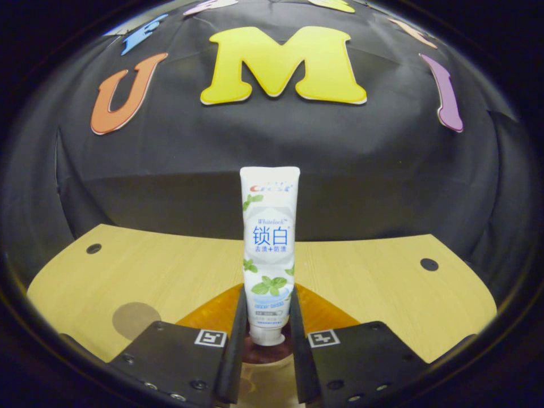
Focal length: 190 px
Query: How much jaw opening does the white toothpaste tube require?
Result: 1.2 inches
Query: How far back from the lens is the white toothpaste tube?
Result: 4.2 inches
